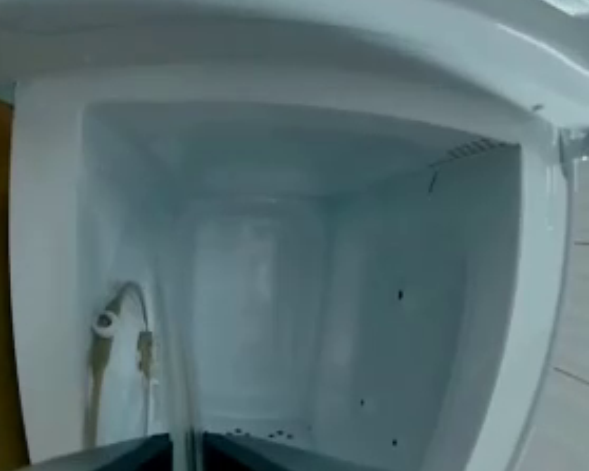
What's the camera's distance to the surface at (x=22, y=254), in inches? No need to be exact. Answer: 3 in.
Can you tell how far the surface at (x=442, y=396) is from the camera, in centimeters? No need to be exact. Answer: 15 cm.
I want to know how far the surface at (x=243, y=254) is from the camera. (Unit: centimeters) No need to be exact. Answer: 33 cm.
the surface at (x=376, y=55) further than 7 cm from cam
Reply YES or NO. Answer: YES.
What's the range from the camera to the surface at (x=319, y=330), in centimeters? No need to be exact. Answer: 34 cm.
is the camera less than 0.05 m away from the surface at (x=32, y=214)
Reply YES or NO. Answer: NO.
